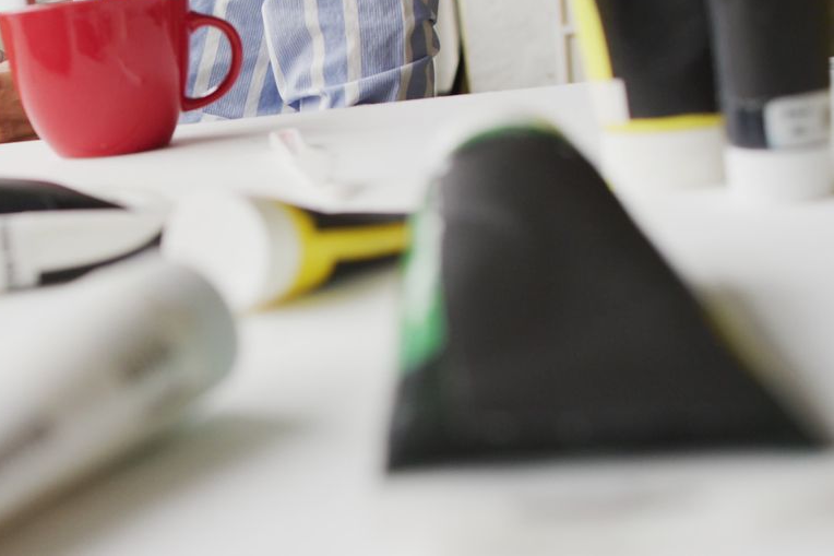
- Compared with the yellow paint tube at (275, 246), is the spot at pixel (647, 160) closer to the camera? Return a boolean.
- False
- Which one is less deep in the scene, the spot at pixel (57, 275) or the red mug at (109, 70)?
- The spot at pixel (57, 275) is nearer.
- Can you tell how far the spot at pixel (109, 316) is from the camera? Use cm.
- 44.5cm, roughly.
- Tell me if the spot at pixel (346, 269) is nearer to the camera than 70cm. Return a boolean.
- True
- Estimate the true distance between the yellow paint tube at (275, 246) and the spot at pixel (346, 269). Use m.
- ~0.034m
